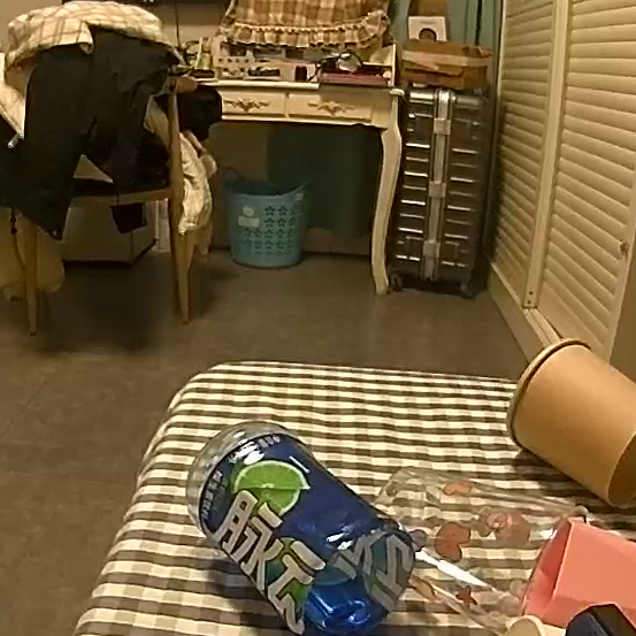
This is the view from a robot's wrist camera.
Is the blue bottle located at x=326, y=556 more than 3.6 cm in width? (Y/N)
Y.

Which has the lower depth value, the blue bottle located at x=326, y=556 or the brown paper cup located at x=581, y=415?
blue bottle

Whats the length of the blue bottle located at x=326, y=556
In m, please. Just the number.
0.12

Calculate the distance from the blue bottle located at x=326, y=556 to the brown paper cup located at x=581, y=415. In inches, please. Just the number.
9

